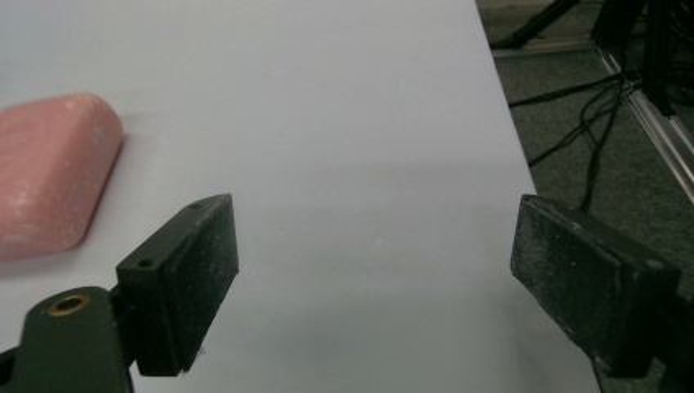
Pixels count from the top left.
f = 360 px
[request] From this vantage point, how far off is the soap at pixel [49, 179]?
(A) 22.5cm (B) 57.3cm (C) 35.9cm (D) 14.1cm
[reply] (D) 14.1cm
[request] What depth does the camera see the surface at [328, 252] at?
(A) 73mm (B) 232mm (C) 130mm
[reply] (C) 130mm
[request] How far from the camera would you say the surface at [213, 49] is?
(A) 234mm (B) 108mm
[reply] (A) 234mm
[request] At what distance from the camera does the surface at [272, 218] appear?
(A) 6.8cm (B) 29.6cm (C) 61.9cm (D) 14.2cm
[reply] (D) 14.2cm
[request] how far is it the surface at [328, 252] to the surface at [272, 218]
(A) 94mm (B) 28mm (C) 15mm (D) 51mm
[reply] (B) 28mm
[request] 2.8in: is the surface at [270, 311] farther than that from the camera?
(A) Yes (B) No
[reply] (A) Yes
